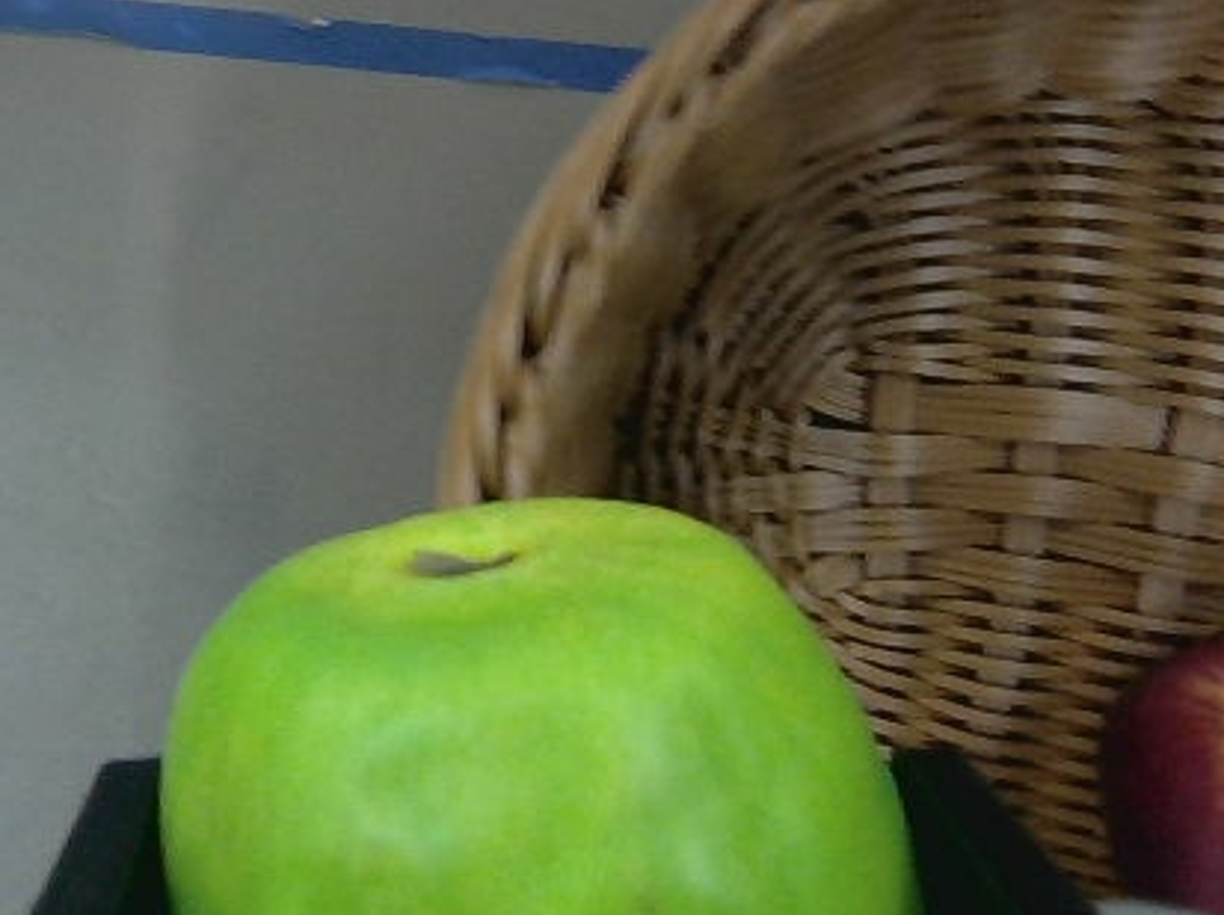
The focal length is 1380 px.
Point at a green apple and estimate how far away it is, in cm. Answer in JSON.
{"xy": [514, 759], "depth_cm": 13.4}
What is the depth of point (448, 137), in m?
0.286
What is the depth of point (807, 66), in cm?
23.1
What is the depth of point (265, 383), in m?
0.292
